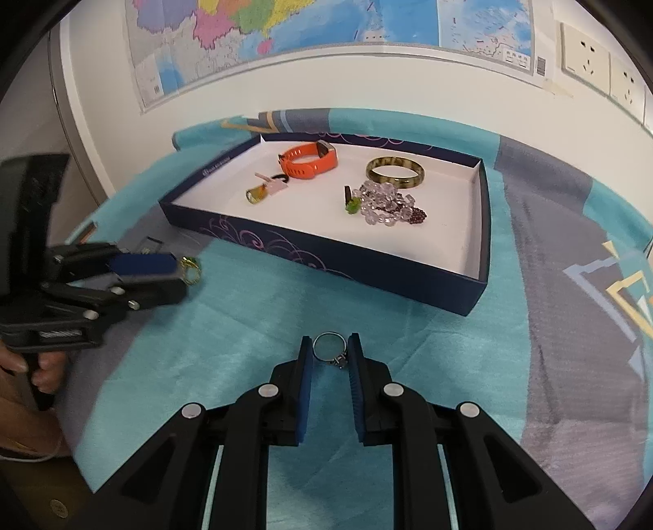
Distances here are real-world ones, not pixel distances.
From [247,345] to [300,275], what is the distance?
58mm

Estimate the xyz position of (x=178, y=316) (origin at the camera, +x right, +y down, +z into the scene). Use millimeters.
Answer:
(-107, 24, 154)

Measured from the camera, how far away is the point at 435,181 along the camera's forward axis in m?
0.229

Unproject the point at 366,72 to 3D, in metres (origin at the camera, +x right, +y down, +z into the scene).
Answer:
(0.055, -0.304, 0.265)

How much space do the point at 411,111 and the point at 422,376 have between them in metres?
0.348

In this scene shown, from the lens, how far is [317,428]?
10.4 centimetres

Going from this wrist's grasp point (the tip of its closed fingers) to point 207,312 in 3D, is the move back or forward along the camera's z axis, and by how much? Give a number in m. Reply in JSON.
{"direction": "forward", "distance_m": 0.025}

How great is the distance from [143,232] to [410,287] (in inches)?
11.38

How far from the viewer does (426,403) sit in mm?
70

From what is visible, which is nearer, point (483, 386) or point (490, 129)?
point (483, 386)

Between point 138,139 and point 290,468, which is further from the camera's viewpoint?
point 138,139

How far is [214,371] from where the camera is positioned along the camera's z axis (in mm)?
127

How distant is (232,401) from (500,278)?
0.188 m

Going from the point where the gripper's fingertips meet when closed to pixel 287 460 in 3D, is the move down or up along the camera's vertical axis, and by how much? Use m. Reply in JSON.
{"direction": "down", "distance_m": 0.047}

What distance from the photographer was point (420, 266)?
12.0cm

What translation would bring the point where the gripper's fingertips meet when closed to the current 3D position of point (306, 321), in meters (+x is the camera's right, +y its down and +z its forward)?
(-0.014, -0.014, 0.014)

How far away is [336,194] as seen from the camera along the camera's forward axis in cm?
22.4

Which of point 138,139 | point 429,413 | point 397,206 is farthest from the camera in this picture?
point 138,139

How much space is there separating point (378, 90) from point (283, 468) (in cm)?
42.2

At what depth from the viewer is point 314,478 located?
8.7 cm

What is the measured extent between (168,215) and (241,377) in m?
0.197

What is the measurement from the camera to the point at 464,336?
0.124 metres

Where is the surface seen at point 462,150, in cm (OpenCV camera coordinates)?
(18.5, -18.2, 27.5)

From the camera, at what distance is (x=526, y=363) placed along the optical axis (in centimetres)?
10.5

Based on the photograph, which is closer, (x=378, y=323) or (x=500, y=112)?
(x=378, y=323)

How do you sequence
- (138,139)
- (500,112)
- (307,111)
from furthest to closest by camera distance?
1. (138,139)
2. (307,111)
3. (500,112)

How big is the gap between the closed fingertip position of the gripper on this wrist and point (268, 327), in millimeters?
40
